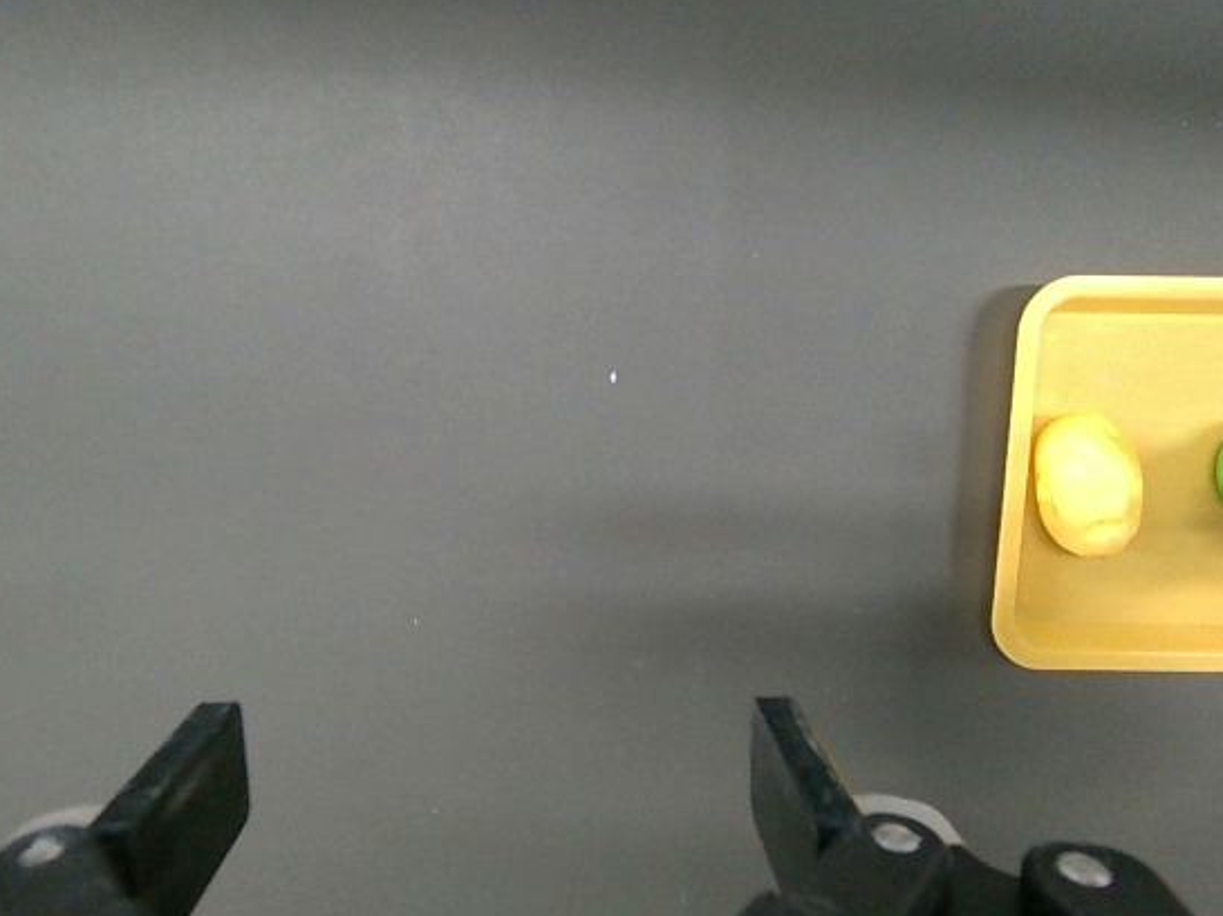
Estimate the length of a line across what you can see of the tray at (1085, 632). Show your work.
Actual size ≈ 26.6 cm
Edge pixels: (1126, 671), (1130, 277)
Apparent size = √((1130 - 1126)² + (671 - 277)²) = 394 px
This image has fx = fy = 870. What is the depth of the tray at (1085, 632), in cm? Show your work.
Distance from the camera = focal length × actual size / apparent size = 870 × 26.6 / 394 = 58.7 cm
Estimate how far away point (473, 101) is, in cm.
55.8
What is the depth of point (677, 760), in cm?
62.8
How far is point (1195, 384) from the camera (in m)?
0.580
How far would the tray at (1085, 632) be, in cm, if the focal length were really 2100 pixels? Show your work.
Distance from the camera = focal length × actual size / apparent size = 2100 × 26.6 / 394 = 141.8 cm
